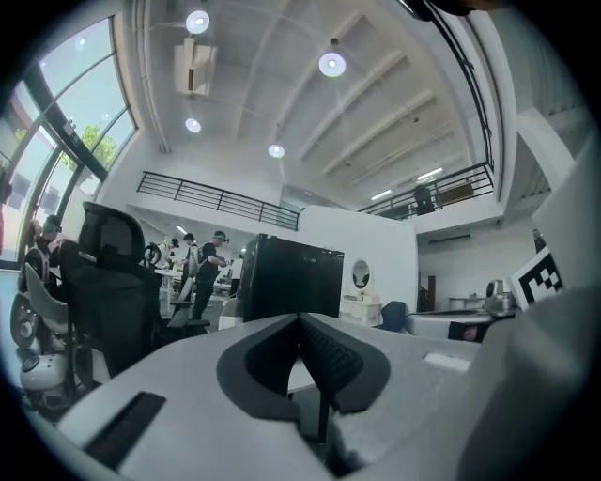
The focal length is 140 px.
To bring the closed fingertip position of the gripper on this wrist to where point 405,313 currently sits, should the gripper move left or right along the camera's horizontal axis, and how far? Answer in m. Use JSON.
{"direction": "right", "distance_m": 1.569}

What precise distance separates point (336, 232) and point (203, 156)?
528.5cm

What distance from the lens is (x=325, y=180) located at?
6414 mm

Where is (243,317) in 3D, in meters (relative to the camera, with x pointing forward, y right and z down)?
(0.462, -0.203, 0.272)

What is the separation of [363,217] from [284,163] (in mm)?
4345

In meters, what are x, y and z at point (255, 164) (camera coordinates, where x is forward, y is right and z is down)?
(4.999, -1.701, -3.018)

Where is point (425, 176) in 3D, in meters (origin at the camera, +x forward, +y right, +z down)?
(4.401, 5.204, -2.737)

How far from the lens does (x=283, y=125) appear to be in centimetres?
409.7

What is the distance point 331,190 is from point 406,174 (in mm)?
3463

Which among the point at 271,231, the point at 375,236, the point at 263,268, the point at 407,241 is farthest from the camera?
the point at 271,231

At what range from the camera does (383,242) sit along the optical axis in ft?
7.82

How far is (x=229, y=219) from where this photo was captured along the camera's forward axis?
4428 mm

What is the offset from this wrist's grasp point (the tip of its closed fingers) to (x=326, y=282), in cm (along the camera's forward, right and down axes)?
(48.5, 10.7, 12.0)

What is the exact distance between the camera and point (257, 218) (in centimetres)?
491.2

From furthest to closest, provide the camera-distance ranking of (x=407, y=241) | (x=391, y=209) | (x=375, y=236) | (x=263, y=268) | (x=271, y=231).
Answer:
(x=271, y=231), (x=391, y=209), (x=375, y=236), (x=407, y=241), (x=263, y=268)

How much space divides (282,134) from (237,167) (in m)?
2.08

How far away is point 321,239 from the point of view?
3995 millimetres

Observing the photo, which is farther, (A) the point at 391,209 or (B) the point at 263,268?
(A) the point at 391,209

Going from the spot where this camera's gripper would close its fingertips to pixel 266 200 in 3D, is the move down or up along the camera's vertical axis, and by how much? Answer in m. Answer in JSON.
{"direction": "up", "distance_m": 1.626}

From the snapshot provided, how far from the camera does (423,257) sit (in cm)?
331.3

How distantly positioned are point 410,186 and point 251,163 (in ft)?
22.02

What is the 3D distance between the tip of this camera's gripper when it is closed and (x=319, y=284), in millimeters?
490

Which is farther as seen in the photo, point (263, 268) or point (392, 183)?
point (392, 183)

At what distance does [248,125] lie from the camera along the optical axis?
13.386 ft

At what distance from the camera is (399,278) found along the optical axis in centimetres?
200.4

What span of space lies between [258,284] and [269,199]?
5.15 metres

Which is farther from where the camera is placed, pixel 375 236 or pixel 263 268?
pixel 375 236
